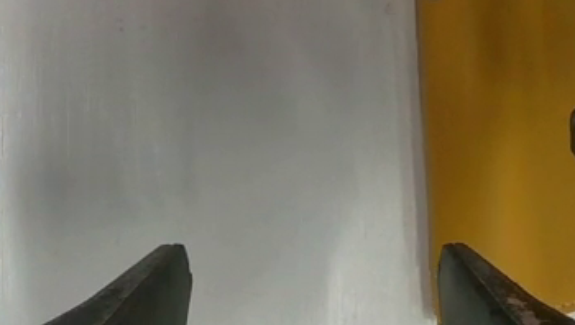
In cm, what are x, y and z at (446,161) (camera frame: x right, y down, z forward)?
(3.9, 0.0, 17.4)

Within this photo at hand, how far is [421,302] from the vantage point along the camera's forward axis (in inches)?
7.39

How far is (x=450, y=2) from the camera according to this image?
0.17 metres

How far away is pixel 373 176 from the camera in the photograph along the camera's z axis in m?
0.18

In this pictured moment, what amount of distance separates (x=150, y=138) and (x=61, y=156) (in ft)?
0.06

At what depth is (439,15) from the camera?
0.17 metres

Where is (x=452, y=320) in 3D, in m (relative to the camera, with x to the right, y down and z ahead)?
(0.031, 0.029, 0.130)

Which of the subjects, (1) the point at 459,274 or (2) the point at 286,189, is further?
(2) the point at 286,189

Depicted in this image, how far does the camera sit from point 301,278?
177 mm

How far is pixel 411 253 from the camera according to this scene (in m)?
0.19

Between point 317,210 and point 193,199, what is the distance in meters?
0.03

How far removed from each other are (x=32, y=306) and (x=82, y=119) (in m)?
0.04

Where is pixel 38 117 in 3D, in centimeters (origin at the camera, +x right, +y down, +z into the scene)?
(-5.3, -1.0, 15.5)

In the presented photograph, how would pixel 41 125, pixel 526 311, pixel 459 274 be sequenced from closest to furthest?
1. pixel 526 311
2. pixel 459 274
3. pixel 41 125

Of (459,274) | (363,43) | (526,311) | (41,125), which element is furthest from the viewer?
(363,43)

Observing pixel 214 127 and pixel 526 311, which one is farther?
pixel 214 127

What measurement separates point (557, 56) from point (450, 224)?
1.96 inches

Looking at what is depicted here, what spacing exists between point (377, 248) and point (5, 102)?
0.310 ft

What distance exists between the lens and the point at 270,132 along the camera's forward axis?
17.1 cm

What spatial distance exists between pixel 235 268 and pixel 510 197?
0.232ft

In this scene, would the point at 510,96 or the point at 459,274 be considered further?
the point at 510,96

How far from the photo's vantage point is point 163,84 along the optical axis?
0.534 ft

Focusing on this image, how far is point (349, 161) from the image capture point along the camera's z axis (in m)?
0.18
